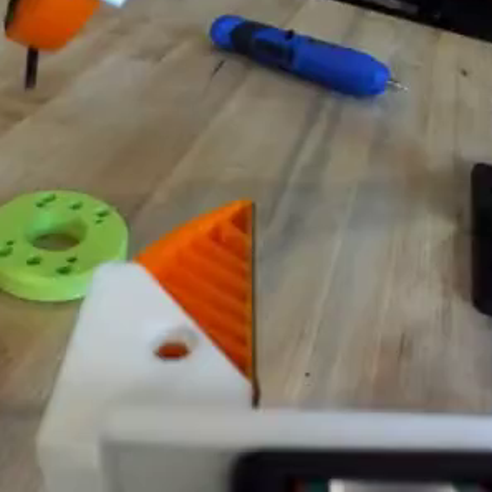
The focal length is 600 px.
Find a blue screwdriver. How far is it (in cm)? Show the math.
Position in the image: (327, 63)
Edge pixels: (213, 26), (392, 86)
Span in pixels = √((392 - 213)² + (86 - 26)²) = 189 px
Physical span ≈ 21.3 cm
Distance from the camera = focal length × physical span / span in pixels = 600 × 21.3 / 189 = 67.6 cm
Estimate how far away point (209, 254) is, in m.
0.15
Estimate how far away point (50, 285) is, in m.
0.35
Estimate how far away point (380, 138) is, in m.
0.60
